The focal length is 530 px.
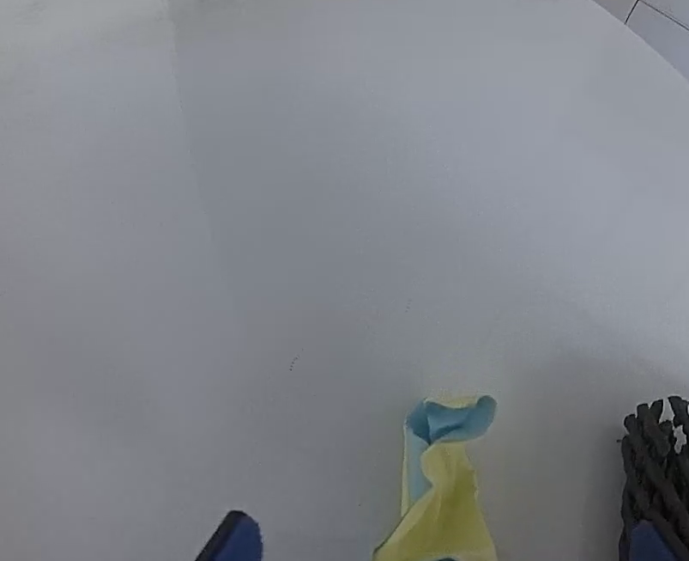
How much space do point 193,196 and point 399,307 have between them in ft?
0.33

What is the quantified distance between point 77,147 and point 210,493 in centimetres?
18.5

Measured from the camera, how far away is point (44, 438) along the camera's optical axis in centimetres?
16.7

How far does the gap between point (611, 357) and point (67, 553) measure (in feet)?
0.71

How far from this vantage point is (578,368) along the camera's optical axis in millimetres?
188

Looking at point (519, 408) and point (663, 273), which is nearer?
point (519, 408)

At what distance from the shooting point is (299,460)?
6.57 inches

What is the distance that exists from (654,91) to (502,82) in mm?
118

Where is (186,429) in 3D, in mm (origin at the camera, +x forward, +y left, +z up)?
(171, 55, -48)

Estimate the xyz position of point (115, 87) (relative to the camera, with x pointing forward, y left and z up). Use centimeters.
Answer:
(26.6, 13.1, 11.2)

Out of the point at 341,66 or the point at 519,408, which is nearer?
the point at 519,408

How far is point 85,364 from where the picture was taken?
0.597 feet

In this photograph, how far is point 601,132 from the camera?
265 millimetres

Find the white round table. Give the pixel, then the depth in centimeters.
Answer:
(154,217), 21.7 centimeters

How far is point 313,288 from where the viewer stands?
201 mm

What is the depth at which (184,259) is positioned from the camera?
0.21 meters

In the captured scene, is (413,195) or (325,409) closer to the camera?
(325,409)

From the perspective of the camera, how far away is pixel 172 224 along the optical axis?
0.706 ft
